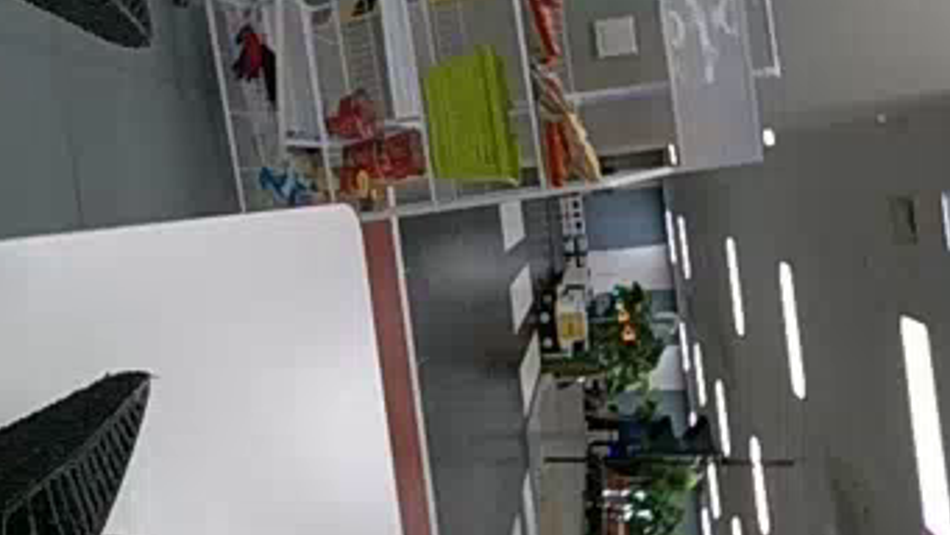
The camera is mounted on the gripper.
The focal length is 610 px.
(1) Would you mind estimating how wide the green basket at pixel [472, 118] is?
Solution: 23 centimeters
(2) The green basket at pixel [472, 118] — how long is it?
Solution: 32 centimeters
